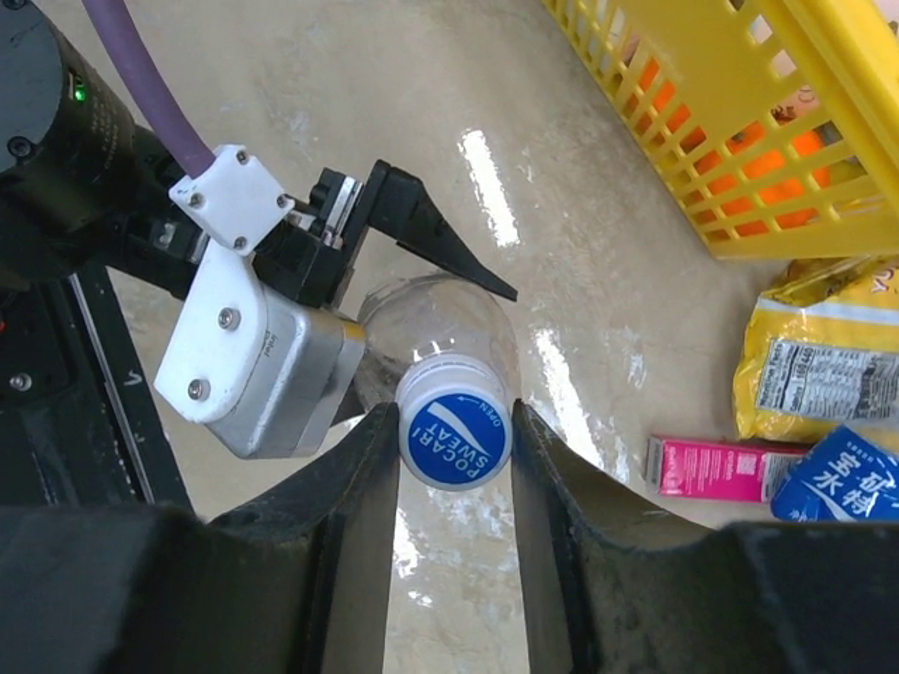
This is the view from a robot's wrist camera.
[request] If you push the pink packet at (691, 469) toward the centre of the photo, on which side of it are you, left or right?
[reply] right
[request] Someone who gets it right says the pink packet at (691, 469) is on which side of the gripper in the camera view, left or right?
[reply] right
